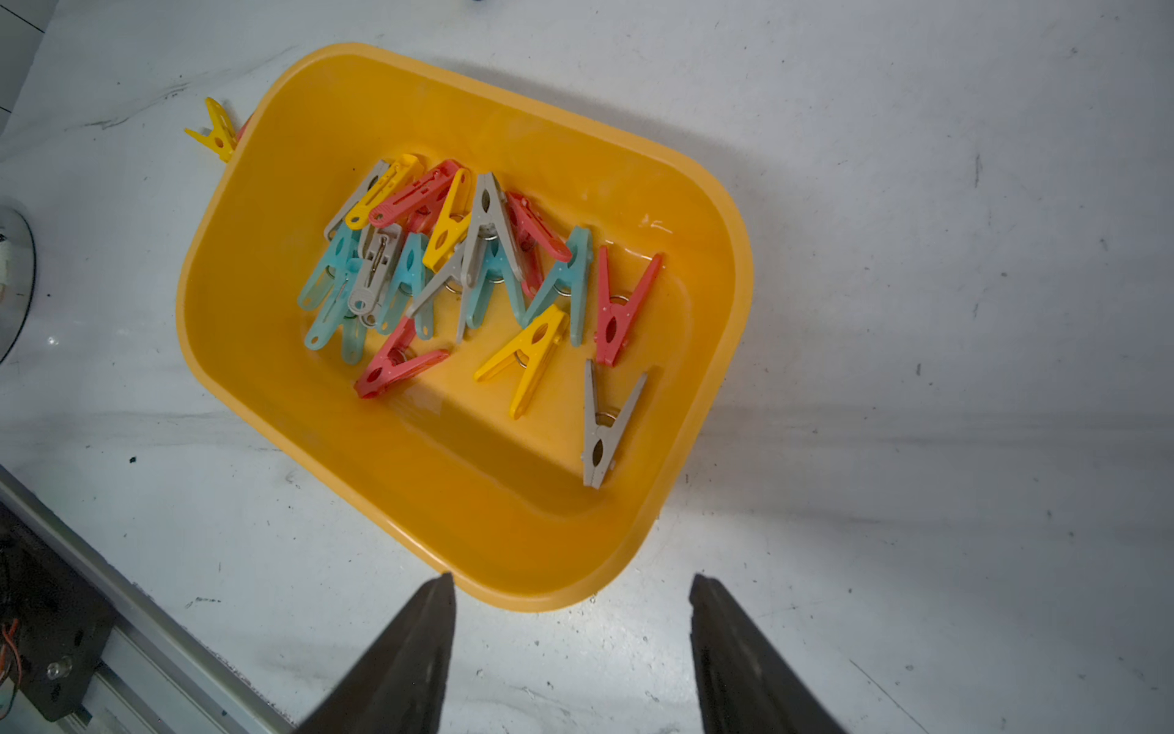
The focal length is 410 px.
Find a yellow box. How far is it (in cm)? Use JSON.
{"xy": [466, 480], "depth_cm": 21.1}
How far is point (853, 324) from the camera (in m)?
0.18
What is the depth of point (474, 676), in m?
0.21
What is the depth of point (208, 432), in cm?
27.1
